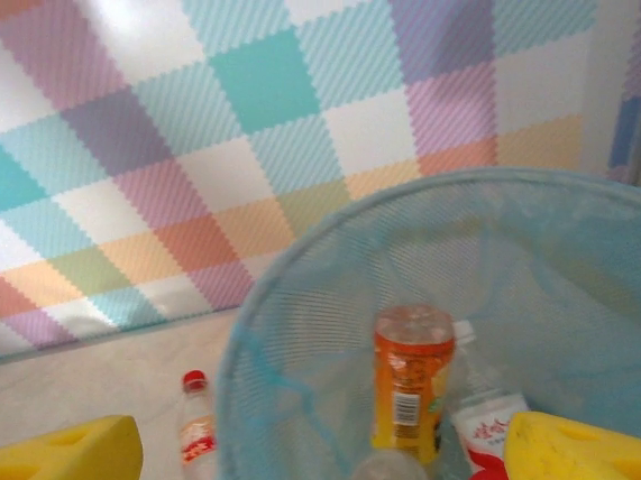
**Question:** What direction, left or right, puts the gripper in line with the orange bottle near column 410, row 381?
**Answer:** right

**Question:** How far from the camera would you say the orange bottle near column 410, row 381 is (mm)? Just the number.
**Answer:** 324

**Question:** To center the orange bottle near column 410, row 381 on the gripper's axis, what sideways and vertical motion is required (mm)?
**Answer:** 68 right, 144 down

